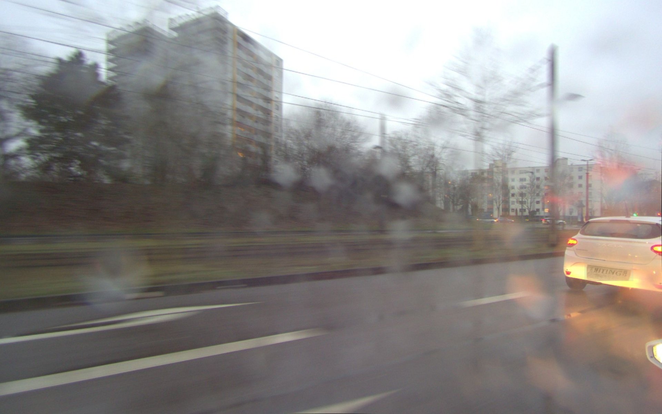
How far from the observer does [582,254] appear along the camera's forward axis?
5.89 meters

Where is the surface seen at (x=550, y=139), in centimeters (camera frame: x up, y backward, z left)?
(284, -1442, -922)

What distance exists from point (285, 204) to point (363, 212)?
9885mm

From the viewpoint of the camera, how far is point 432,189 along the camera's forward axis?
2739 centimetres

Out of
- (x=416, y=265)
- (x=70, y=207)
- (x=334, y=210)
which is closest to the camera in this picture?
(x=416, y=265)

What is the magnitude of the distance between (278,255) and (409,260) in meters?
3.65

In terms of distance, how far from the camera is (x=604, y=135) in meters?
17.7

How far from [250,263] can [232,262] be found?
0.57 m

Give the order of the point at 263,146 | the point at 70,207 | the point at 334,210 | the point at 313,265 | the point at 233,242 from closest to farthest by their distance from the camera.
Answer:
the point at 313,265 < the point at 233,242 < the point at 70,207 < the point at 263,146 < the point at 334,210

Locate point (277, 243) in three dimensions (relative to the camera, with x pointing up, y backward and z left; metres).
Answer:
(-1.21, -12.57, 2.07)

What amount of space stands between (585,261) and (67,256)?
37.3 feet

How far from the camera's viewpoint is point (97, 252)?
359 inches

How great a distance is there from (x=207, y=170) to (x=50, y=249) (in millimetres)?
25885

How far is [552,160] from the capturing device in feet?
47.3

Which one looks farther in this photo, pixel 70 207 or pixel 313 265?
pixel 70 207

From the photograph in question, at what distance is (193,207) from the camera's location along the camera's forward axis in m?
29.2

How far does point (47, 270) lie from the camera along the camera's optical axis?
6499 millimetres

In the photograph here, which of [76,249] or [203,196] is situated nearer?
[76,249]

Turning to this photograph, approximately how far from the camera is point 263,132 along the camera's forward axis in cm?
3825

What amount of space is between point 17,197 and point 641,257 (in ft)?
109

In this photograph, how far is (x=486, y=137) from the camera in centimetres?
1252

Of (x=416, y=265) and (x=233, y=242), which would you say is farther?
(x=233, y=242)

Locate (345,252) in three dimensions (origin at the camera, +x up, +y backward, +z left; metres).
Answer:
(-1.20, -9.99, -0.36)
